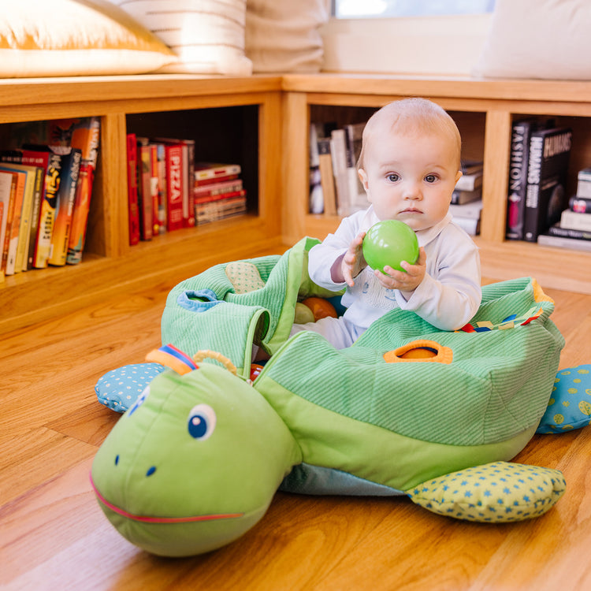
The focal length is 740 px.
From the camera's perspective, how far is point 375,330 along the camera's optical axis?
1.11m

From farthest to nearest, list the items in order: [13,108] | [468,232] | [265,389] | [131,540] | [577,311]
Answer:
[468,232], [577,311], [13,108], [265,389], [131,540]

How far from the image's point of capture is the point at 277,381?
2.92 ft

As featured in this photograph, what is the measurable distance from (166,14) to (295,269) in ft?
3.51

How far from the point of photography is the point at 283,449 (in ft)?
2.75

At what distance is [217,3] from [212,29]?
7cm

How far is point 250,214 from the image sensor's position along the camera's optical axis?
2.20 meters

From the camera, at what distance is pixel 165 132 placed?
2158 millimetres

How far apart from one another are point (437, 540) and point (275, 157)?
1494 mm

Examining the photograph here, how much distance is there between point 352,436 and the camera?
0.88m

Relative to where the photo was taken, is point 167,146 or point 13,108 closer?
point 13,108

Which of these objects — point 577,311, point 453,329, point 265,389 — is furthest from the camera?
point 577,311

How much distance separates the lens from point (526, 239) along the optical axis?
1.88 m

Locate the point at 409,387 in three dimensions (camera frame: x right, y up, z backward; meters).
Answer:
(0.14, -0.11, -0.89)

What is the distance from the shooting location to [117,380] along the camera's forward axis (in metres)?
1.13

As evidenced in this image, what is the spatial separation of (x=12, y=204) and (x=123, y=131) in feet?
0.98

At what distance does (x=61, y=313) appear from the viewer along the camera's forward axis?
1564 mm

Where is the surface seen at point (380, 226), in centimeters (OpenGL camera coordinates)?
(11, 9, -98)

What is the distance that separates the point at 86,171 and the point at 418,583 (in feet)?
3.83

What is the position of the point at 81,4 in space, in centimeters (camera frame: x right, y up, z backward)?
(-50, 67, -172)

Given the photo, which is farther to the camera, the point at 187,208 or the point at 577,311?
the point at 187,208

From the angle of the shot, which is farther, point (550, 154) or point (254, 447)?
point (550, 154)

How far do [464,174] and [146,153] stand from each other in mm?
828
